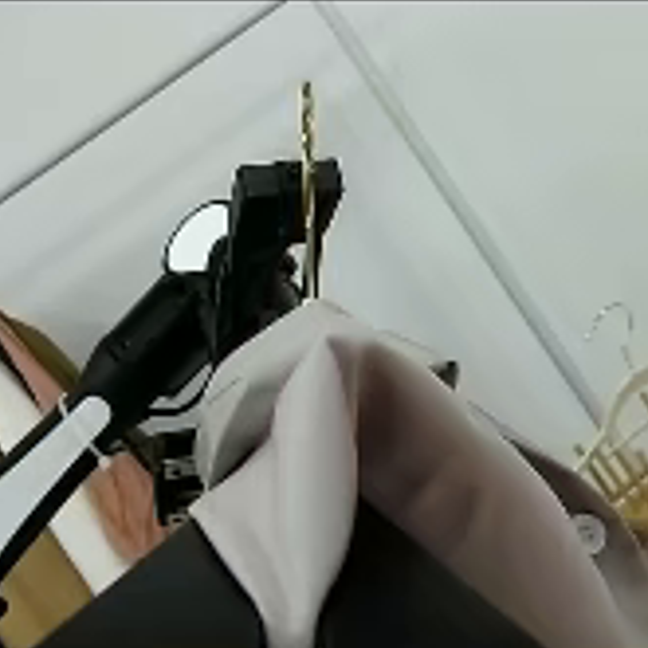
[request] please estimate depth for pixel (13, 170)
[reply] 1.31 metres
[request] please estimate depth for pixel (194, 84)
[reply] 1.37 metres
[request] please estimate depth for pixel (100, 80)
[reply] 1.32 metres
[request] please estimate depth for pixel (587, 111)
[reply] 1.35 metres
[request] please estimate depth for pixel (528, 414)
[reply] 1.43 metres
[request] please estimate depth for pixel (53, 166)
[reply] 1.33 metres
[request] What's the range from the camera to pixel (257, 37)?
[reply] 1.39 metres
